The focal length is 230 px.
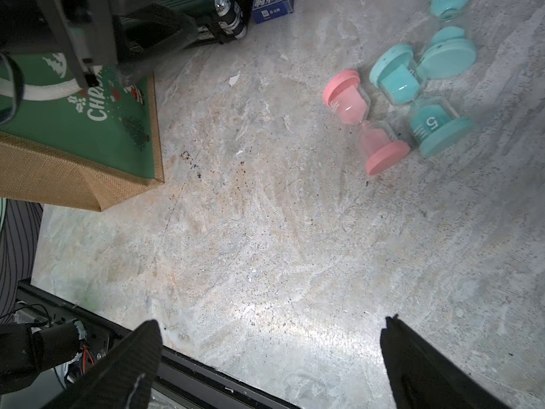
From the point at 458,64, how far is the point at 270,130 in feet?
0.69

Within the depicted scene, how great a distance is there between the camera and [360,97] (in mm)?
250

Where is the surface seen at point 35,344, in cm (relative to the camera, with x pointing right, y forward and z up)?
(-38.4, 36.1, -21.0)

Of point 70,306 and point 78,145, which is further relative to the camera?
point 70,306

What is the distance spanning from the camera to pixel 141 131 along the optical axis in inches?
15.48

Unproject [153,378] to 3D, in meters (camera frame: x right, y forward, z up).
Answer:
(-0.049, 0.093, -0.066)

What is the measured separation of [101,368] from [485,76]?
354 mm

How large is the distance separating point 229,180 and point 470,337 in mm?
314

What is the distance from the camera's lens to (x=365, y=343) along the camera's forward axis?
0.814ft

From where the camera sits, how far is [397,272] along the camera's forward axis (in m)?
0.24

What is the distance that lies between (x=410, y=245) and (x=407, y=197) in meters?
0.05

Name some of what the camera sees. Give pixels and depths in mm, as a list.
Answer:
- hourglasses (349, 105): 250 mm

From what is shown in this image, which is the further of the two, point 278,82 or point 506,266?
point 278,82

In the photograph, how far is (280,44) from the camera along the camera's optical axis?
0.34 m

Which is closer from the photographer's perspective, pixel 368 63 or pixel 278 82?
pixel 368 63

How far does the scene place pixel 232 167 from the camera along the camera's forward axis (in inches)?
13.58

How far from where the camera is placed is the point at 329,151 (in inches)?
11.37

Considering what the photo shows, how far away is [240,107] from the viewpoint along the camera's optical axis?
0.35 m
